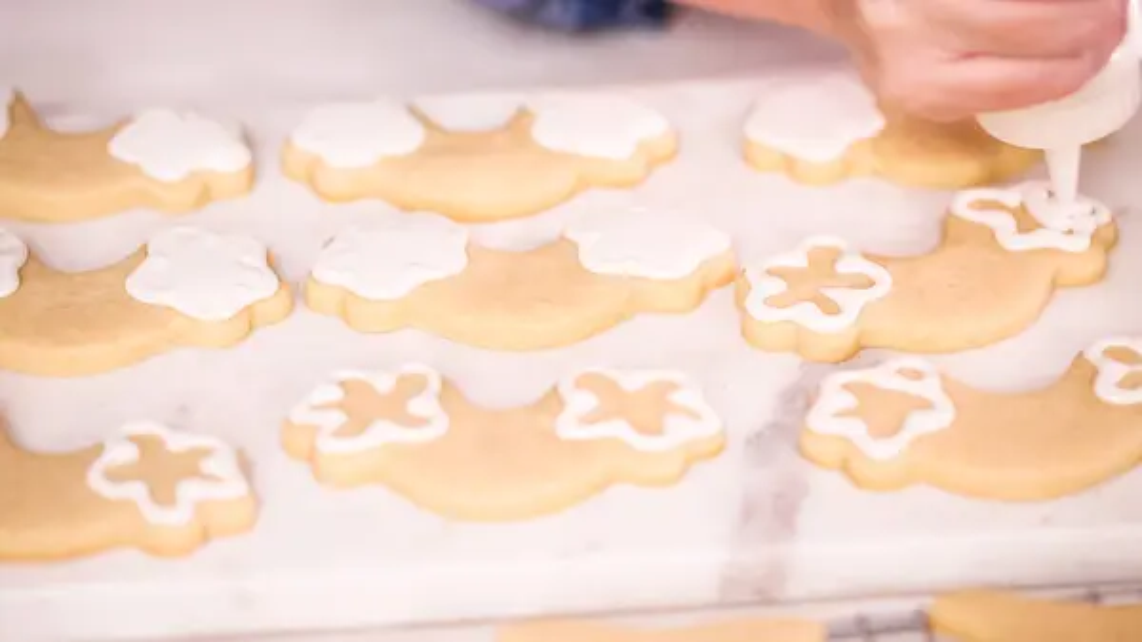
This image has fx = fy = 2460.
<question>For the surface at (722, 387) and the surface at (255, 4), which is farther from the camera?</question>
<answer>My answer is the surface at (255, 4).</answer>
<question>Which would the camera see as farther away: the unfrosted cookie at (503, 441) or the surface at (625, 40)?</question>
<answer>That would be the surface at (625, 40).</answer>
<question>What is the distance between the camera and the surface at (88, 248), in m?</question>
<answer>Approximately 0.683 metres.</answer>
<question>How far apart, point to point, are the surface at (625, 40) and the unfrosted cookie at (503, 441), in m?</question>
<answer>~0.228 metres</answer>
